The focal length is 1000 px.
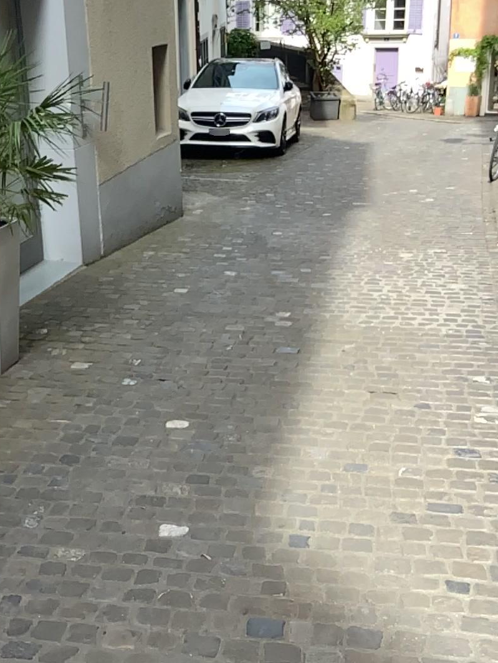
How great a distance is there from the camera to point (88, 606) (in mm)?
2732

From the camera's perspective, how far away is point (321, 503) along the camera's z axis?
133 inches

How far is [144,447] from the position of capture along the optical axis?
3.80 m

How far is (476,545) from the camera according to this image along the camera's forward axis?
10.2ft

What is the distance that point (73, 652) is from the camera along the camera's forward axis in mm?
2519

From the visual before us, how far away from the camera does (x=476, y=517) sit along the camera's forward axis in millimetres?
3282

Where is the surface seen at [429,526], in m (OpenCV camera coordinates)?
(0.57, 0.62, 3.22)

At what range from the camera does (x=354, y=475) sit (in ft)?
11.8

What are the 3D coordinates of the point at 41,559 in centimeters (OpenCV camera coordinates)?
(-62, 69, 297)

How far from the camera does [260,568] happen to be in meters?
2.95

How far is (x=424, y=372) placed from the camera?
4631mm
